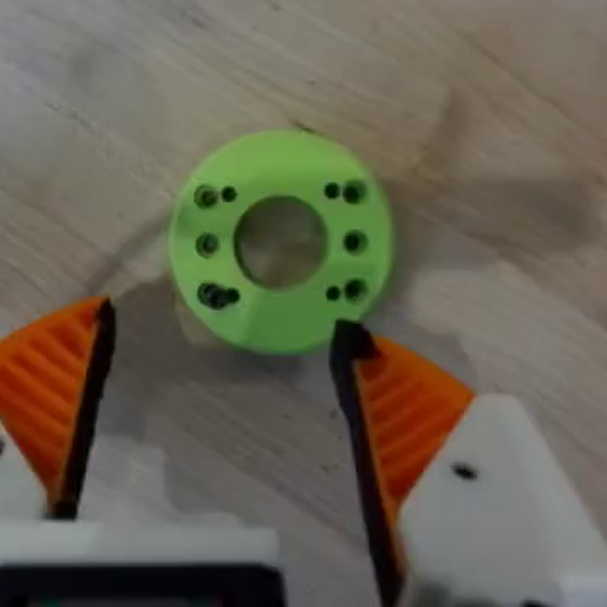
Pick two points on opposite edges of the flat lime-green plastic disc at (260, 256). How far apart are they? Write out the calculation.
Real size: about 8.6 cm
Opposite edges: (194, 312), (365, 170)
Size in the image = sqrt((365 - 194)^2 + (312 - 170)^2) = 222 px
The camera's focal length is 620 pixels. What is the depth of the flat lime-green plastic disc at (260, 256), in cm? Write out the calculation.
Distance = focal length * real size / size in the image = 620 * 8.6 / 222 = 24.0 cm
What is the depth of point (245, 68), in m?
0.254
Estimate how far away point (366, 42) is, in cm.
25.0
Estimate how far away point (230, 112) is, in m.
0.256
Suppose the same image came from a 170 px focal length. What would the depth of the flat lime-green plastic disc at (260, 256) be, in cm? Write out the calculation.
Distance = focal length * real size / size in the image = 170 * 8.6 / 222 = 6.6 cm
